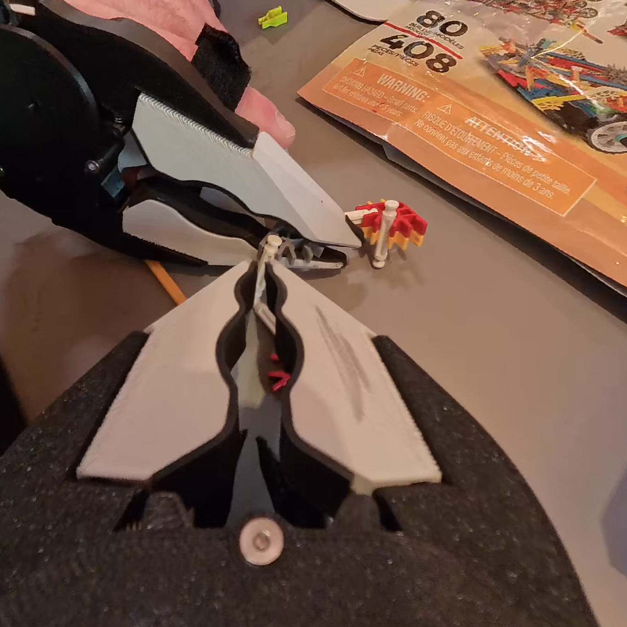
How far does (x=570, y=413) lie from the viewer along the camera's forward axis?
0.171 metres

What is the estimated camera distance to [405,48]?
23.4 cm

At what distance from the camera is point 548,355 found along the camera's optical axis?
17.9cm

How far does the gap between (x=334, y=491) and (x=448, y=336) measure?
0.124 metres

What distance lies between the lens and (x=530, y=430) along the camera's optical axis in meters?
0.167

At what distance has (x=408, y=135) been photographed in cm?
20.5

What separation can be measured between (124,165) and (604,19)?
304 mm

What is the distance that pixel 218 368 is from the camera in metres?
0.083

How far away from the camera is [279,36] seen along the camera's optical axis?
250mm

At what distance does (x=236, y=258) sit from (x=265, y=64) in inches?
6.21

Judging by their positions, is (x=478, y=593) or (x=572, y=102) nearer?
(x=478, y=593)

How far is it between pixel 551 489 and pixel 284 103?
0.778ft

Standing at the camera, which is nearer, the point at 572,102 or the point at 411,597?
the point at 411,597

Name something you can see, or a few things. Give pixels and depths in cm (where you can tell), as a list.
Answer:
- printed parts bag (541, 100): 22.3 cm
- white rod (265, 258)
- grey table (469, 364): 17.5 cm
- connector (294, 246): 16.3 cm

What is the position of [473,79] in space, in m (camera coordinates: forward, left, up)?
(0.226, -0.089, 0.136)

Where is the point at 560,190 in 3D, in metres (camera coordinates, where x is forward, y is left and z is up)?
(0.189, -0.112, 0.058)

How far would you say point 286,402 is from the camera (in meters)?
0.078
